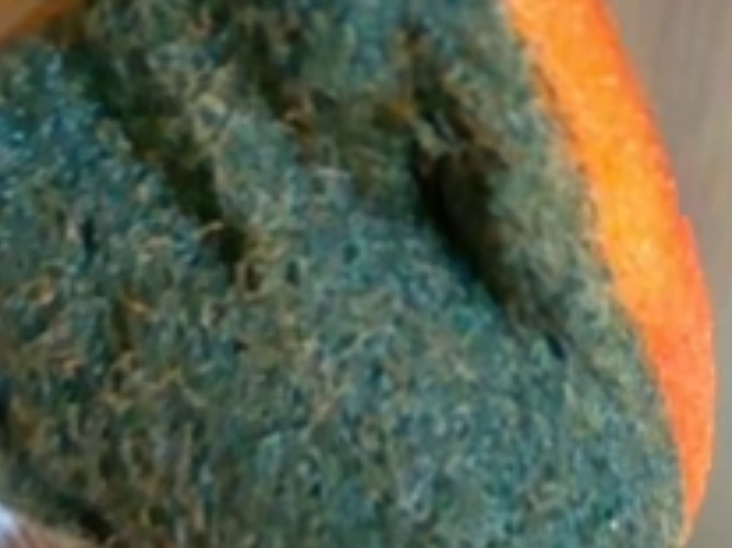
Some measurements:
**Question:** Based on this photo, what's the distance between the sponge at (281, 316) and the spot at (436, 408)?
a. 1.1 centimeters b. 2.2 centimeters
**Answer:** a

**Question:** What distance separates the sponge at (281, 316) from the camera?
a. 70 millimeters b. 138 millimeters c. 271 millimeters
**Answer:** a

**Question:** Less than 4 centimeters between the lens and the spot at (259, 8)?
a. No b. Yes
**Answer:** a

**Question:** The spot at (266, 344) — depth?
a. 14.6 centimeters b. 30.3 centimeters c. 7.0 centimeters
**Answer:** c

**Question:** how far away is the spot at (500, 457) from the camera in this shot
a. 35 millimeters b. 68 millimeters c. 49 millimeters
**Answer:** b

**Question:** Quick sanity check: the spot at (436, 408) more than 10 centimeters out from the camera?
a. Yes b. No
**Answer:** b

